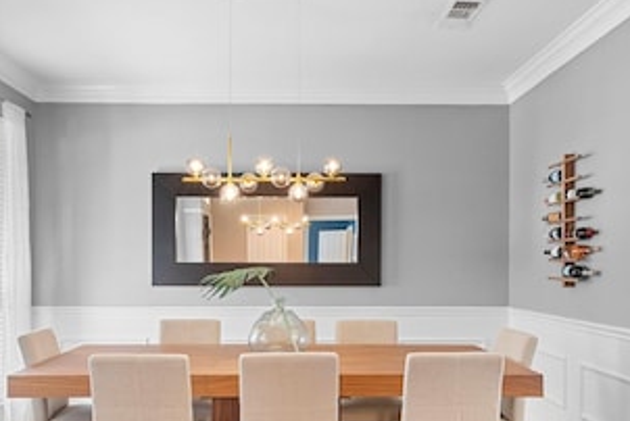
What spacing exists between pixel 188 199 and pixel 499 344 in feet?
9.02

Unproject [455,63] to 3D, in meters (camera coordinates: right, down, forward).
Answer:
(0.99, -1.03, 5.05)

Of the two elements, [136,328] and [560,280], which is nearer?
[560,280]

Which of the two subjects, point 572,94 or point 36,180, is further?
point 36,180

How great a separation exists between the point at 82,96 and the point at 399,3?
9.40ft

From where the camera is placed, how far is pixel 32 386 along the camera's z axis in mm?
2782

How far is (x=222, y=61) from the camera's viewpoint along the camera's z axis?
4.88 meters

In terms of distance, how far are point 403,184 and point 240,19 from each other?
7.17 feet

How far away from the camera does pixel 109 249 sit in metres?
5.49

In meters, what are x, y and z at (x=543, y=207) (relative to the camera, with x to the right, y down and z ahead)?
(1.62, -0.01, 5.02)

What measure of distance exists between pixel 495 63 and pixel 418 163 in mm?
1014

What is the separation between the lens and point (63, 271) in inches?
215

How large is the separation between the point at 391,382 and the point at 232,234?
292cm

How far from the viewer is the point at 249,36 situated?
171 inches

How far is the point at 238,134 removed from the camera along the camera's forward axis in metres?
5.61

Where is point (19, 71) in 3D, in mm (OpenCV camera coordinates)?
(-2178, -1011, 5072)

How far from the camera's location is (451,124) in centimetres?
575

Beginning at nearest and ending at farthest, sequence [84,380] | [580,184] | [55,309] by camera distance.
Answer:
1. [84,380]
2. [580,184]
3. [55,309]

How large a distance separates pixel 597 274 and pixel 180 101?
3.36 metres

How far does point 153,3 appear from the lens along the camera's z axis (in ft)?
12.4

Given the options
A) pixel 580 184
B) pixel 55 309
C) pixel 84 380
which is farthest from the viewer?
pixel 55 309

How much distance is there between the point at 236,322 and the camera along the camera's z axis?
5528 millimetres

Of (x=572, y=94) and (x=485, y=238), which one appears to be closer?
(x=572, y=94)
